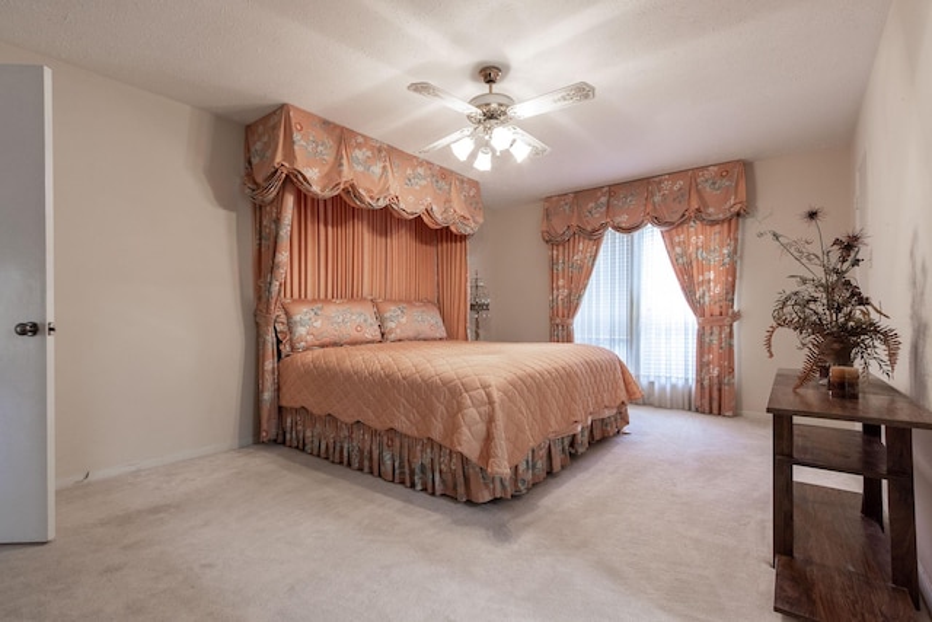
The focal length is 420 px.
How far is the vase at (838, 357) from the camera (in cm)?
156.7
